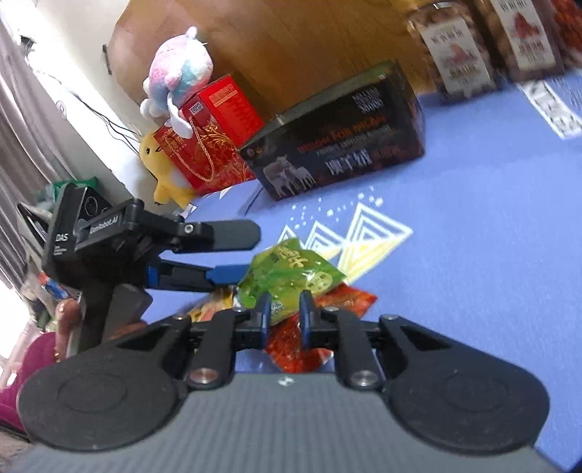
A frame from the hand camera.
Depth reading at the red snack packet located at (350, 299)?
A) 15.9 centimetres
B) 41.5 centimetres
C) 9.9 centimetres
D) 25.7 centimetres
A
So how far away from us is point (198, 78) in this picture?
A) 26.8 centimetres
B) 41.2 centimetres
B
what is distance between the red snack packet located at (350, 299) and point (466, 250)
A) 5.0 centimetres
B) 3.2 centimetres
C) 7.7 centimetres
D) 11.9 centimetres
C
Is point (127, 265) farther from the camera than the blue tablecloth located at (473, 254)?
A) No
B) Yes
B
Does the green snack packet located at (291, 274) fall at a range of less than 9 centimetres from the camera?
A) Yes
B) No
B
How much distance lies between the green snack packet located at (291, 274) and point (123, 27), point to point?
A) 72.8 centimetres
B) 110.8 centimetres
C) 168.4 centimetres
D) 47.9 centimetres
A
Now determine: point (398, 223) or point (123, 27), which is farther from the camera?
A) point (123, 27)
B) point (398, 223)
A
